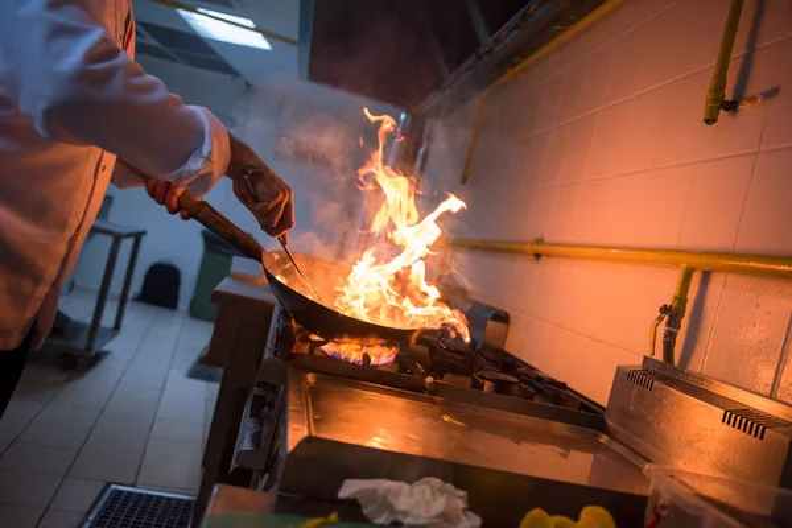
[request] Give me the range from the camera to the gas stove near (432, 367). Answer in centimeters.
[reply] Approx. 132.9 cm
